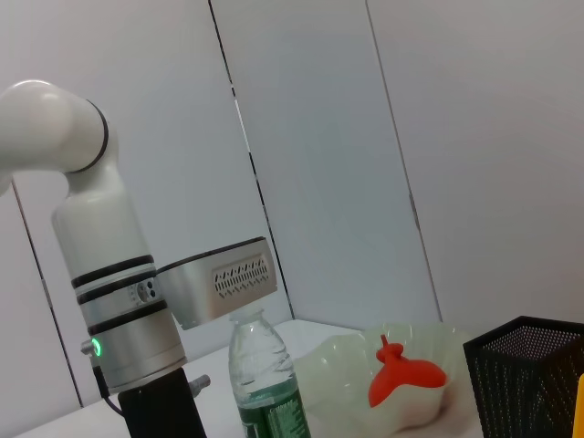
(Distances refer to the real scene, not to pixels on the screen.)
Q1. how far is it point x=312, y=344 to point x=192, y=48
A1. about 22.4 inches

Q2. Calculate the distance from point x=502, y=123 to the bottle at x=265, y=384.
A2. about 14.0 inches

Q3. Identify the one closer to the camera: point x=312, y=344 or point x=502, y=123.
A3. point x=502, y=123

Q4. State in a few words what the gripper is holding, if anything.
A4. Unclear; its fingers aren't plainly visible

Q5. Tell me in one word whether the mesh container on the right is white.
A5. No, black

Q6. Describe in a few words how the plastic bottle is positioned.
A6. Upright, slightly tilted in view

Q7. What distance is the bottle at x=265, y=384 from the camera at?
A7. about 19.7 inches

